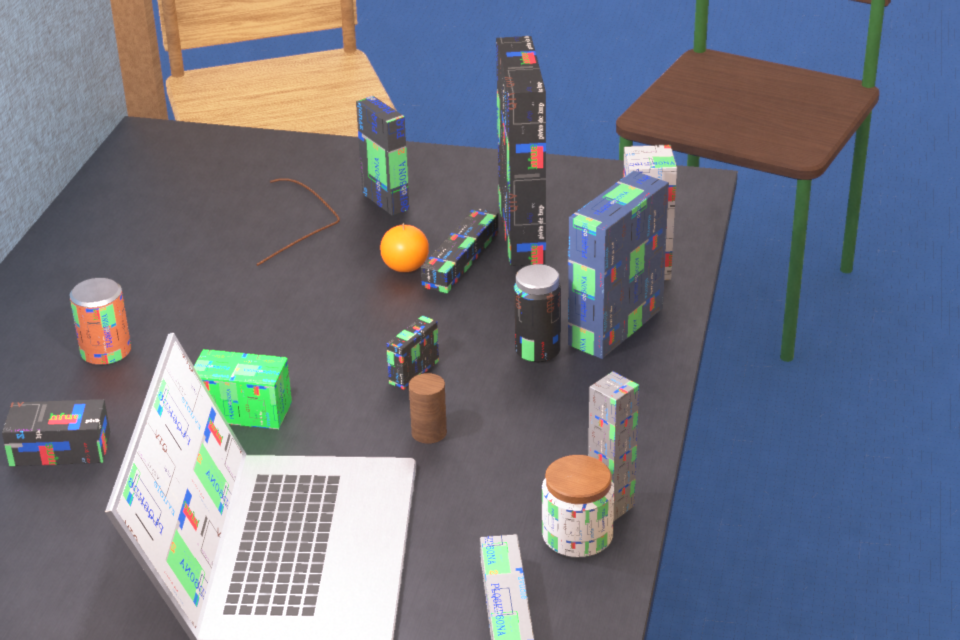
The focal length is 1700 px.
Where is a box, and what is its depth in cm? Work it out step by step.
Position in the image: (617, 263)
Endpoints: (612, 349), (620, 180)
Span in pixels = √((620 - 612)² + (349 - 180)²) = 169 px
Real span ≈ 24.9 cm
Distance from the camera = focal length × real span / span in pixels = 1700 × 24.9 / 169 = 250.5 cm
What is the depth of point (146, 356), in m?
2.509
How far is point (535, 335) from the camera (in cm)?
244.2
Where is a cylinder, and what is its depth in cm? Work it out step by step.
Position in the image: (428, 408)
Endpoints: (426, 373), (430, 442)
Span in pixels = √((430 - 426)² + (442 - 373)²) = 69 px
Real span ≈ 9.5 cm
Distance from the camera = focal length × real span / span in pixels = 1700 × 9.5 / 69 = 234.1 cm
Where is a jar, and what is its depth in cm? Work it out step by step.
Position in the image: (578, 506)
Endpoints: (578, 455), (578, 556)
Span in pixels = 556 - 455 = 101 px
Real span ≈ 12.5 cm
Distance from the camera = focal length × real span / span in pixels = 1700 × 12.5 / 101 = 210.4 cm
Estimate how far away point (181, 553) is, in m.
2.030
